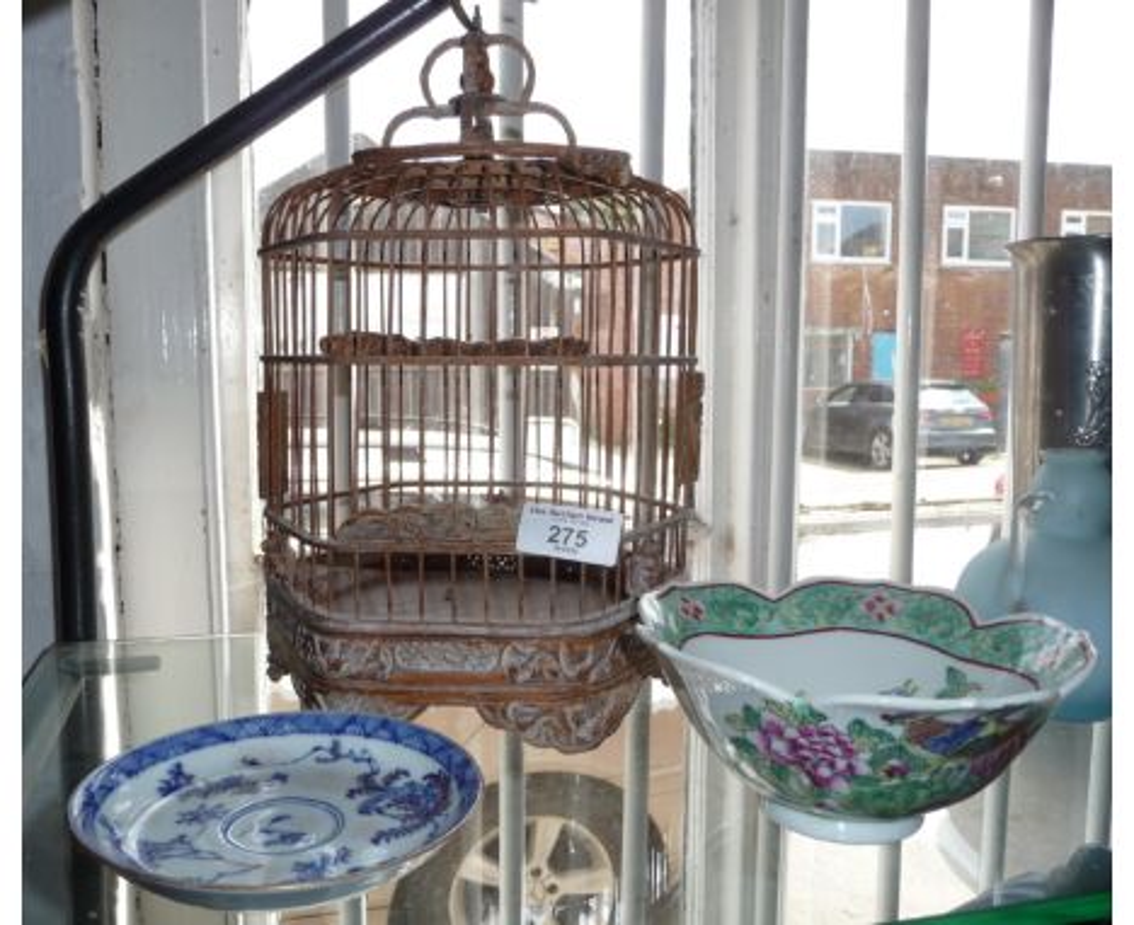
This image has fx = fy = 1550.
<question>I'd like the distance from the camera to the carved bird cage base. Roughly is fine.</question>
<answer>32 in</answer>
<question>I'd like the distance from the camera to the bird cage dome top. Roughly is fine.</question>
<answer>33 in</answer>
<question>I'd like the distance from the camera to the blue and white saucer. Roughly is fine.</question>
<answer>28 in</answer>
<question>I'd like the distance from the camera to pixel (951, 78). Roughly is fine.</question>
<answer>44 in</answer>
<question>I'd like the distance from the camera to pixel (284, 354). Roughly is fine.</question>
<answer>36 in</answer>
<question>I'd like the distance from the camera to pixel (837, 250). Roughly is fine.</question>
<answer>45 in</answer>
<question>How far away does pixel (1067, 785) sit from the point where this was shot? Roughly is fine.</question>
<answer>31 in</answer>
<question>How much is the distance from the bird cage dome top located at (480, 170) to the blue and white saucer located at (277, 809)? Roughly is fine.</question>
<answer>14 in</answer>
